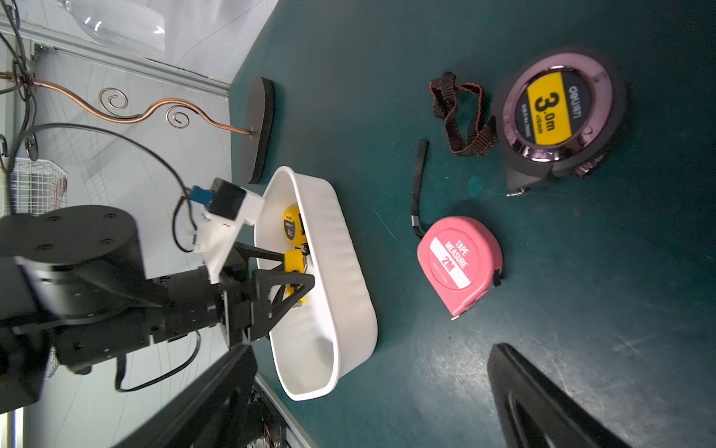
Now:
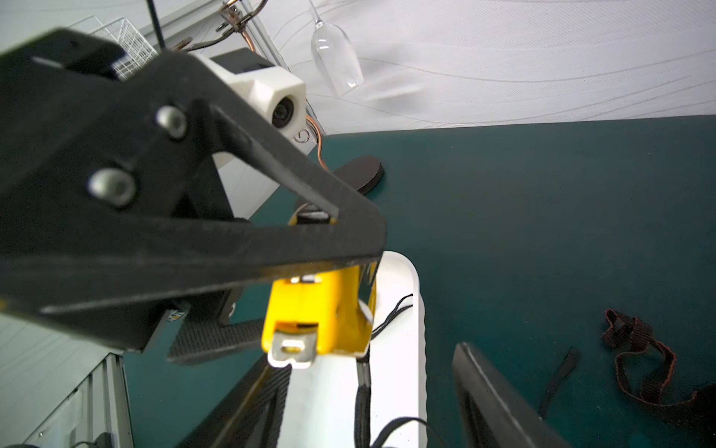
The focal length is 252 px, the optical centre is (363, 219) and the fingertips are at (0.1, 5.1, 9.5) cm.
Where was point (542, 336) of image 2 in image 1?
[402, 148]
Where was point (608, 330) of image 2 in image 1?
[434, 103]
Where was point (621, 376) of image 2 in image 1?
[453, 137]
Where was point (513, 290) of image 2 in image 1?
[377, 121]
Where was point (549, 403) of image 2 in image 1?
[419, 200]
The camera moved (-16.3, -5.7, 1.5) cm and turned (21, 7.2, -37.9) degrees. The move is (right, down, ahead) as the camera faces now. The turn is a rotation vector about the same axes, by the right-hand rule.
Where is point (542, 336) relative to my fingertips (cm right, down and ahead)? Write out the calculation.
Same point in image 1: (402, 148)
Lens distortion: small
With the camera's turn undone = (402, 148) rotated by (-21, -7.2, 37.9) degrees = (376, 264)
Disparity in x = 376 - 542 = -166 px
Pixels from centre = 376 - 363 = 13 px
Depth = (focal length · move right - pixels from centre · move ahead) / disparity = (252 · (-16.3) - 13 · 1.5) / (-166) = (-4107.6 - 19.5) / (-166) = -4127.1 / (-166) = 24.9 cm
Right of the camera ≈ 17.7 cm
Down from the camera ≈ 10.9 cm
Offset = (right, down, depth) - fingertips = (17.7, 10.9, 24.9) - (0.1, 5.1, 9.5) = (17.6, 5.8, 15.4) cm
Between the fingers? no
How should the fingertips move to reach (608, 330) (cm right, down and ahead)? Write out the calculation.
Same point in image 1: (434, 103)
Lens distortion: small
With the camera's turn undone = (434, 103) rotated by (-21, -7.2, 37.9) degrees = (422, 249)
Disparity in x = 422 - 608 = -186 px
Pixels from centre = 422 - 363 = 59 px
Depth = (focal length · move right - pixels from centre · move ahead) / disparity = (252 · (-16.3) - 59 · 1.5) / (-186) = (-4107.6 - 88.5) / (-186) = -4196.1 / (-186) = 22.6 cm
Right of the camera ≈ 22.1 cm
Down from the camera ≈ 9.3 cm
Offset = (right, down, depth) - fingertips = (22.1, 9.3, 22.6) - (0.1, 5.1, 9.5) = (22.0, 4.2, 13.1) cm
Between the fingers? no
